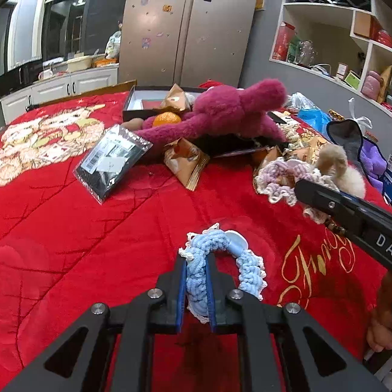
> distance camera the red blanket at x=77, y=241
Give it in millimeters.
The camera is 126 mm from the red blanket at x=77, y=241.
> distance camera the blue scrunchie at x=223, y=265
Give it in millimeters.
The camera is 131 mm from the blue scrunchie at x=223, y=265.
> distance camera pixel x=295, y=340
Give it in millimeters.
The camera is 44 mm from pixel x=295, y=340.
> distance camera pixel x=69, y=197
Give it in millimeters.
The camera is 159 mm from pixel x=69, y=197.
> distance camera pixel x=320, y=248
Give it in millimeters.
The camera is 153 mm from pixel x=320, y=248.
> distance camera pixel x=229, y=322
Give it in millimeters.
The camera is 63 mm from pixel x=229, y=322.
